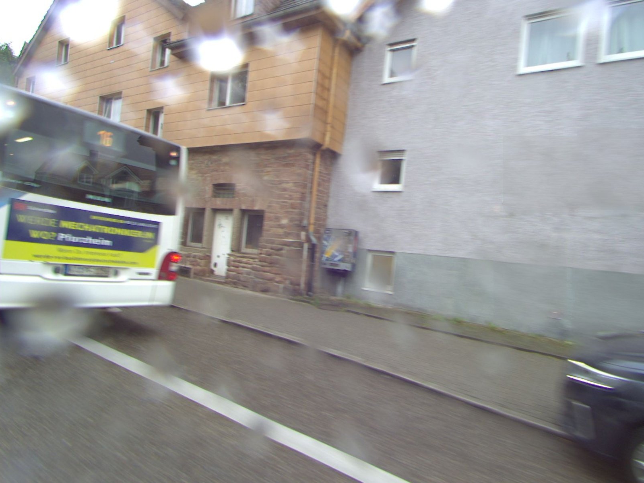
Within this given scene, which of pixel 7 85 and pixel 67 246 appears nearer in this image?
pixel 7 85

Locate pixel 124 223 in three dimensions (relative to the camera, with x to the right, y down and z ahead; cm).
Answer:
(-256, -22, 527)

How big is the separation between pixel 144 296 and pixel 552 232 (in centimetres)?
775

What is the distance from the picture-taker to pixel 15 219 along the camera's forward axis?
437 cm

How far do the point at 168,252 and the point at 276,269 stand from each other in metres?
4.63

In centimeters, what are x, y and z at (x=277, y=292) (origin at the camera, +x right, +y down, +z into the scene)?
(-112, 126, 1014)

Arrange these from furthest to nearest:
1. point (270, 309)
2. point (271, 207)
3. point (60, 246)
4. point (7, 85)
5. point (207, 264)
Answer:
point (207, 264)
point (271, 207)
point (270, 309)
point (60, 246)
point (7, 85)

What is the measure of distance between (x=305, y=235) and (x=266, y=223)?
1.12 m

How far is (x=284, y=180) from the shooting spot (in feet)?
34.2

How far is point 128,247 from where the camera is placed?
5320 mm

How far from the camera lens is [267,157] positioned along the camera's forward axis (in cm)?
1083

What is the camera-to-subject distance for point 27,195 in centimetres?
449

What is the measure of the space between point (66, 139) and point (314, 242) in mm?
6289

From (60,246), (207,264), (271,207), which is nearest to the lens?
(60,246)

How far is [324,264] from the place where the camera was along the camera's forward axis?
34.8ft

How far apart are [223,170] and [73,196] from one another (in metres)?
7.11

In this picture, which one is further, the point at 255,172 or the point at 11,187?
the point at 255,172

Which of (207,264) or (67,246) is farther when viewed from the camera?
(207,264)

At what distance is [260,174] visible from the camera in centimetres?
1092

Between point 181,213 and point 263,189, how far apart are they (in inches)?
197

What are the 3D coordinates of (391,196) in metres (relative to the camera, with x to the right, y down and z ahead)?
(1.80, -1.11, 10.19)

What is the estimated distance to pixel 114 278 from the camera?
205 inches

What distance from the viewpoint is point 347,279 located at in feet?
35.1
